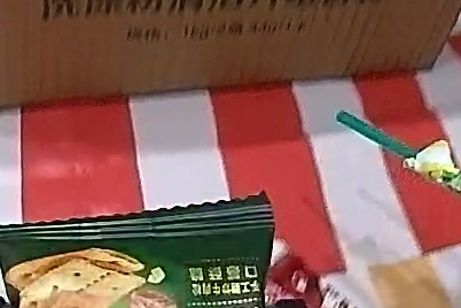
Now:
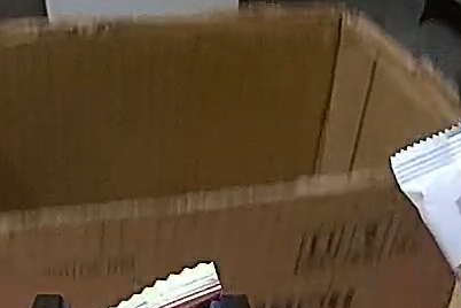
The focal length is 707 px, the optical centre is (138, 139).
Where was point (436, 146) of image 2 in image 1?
moved
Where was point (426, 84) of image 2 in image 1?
out of view
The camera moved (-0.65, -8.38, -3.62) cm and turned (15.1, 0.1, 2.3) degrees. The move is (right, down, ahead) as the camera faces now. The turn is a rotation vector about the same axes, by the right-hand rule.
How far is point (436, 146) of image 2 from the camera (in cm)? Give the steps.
In image 1: it moved, so can't triangulate
Estimated depth ≈ 17.5 cm
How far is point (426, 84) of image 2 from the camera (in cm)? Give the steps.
In image 1: out of view, so can't triangulate
Estimated depth ≈ 31.1 cm
